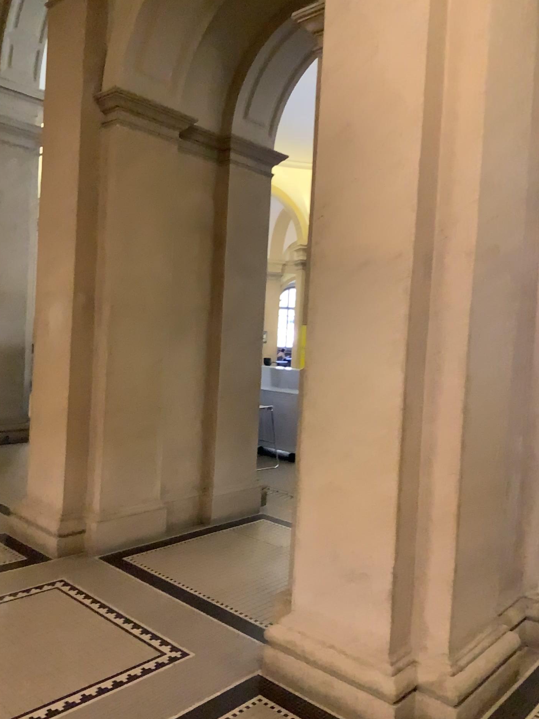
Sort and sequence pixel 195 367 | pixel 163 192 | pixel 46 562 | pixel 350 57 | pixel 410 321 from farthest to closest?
pixel 195 367 > pixel 163 192 > pixel 46 562 > pixel 350 57 > pixel 410 321

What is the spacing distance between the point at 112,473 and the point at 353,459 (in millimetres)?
2293

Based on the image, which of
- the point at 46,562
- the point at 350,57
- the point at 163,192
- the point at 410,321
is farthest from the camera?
the point at 163,192

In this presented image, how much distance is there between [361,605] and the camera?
2654mm

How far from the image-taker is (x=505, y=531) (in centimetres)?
323

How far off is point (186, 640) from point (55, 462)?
5.83 ft

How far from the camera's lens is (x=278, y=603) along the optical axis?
3091mm

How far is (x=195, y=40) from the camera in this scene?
4514 mm

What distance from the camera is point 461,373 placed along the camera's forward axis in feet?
8.41

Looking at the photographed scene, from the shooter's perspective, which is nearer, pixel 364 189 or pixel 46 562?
pixel 364 189

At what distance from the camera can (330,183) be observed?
2.80m

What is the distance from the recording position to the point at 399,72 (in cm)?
256

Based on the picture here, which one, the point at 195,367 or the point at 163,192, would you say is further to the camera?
the point at 195,367

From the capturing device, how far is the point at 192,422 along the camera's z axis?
195 inches

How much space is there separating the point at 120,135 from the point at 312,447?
2.80 m

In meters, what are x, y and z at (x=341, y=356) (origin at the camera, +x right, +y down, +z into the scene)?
(0.32, -0.01, 2.76)

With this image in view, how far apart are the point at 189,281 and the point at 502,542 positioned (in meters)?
3.00

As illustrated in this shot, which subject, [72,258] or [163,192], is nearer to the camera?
[72,258]

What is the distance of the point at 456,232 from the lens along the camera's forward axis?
256cm

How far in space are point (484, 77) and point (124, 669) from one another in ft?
10.0

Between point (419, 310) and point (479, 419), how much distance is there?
0.56 metres

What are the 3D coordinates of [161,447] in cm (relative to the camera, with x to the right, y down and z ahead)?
(-84, 68, 474)

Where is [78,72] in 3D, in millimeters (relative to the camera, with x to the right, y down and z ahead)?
(-1370, -2053, 4358)
